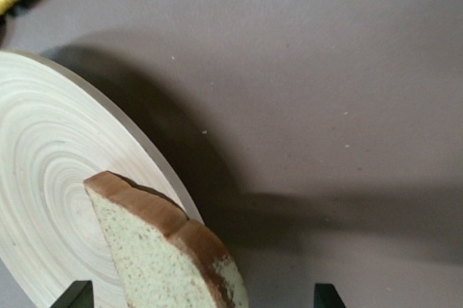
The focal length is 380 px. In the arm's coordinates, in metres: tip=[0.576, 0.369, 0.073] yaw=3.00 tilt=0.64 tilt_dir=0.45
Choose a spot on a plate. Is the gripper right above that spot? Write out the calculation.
Plate: at (32, 129)
Going straight down, the gripper lands at: (220, 275)
Error right in the image: about -0.201 m
Error up in the image: about 0.018 m
Image right, in the arm's axes = (cos(yaw), sin(yaw)) = (cos(3.00), sin(3.00)) = (-0.990, 0.141)
Image up, in the arm's axes = (-sin(yaw), cos(yaw)) = (-0.141, -0.990)
Move = error right * image right + error up * image up = -0.201 * (-0.990, 0.141) + 0.018 * (-0.141, -0.990) = (0.196, -0.046) m
Target = tip + move = (0.576, 0.369) + (0.196, -0.046) = (0.772, 0.323) m
Distance to move = sqrt(0.196^2 + (-0.046)^2) = 0.201 m
Lined up (within 0.02 m)? 0.201 >= 0.02, so no
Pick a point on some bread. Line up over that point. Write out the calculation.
Bread: at (181, 278)
Going straight down, the gripper lands at: (220, 275)
Error right in the image: about -0.024 m
Error up in the image: about -0.015 m
Image right, in the arm's axes = (cos(yaw), sin(yaw)) = (cos(3.00), sin(3.00)) = (-0.990, 0.141)
Image up, in the arm's axes = (-sin(yaw), cos(yaw)) = (-0.141, -0.990)
Move = error right * image right + error up * image up = -0.024 * (-0.990, 0.141) + (-0.015) * (-0.141, -0.990) = (0.026, 0.011) m
Target = tip + move = (0.576, 0.369) + (0.026, 0.011) = (0.602, 0.380) m
Distance to move = sqrt(0.026^2 + 0.011^2) = 0.028 m
Lined up before moving (within 0.02 m)? 0.028 >= 0.02, so no
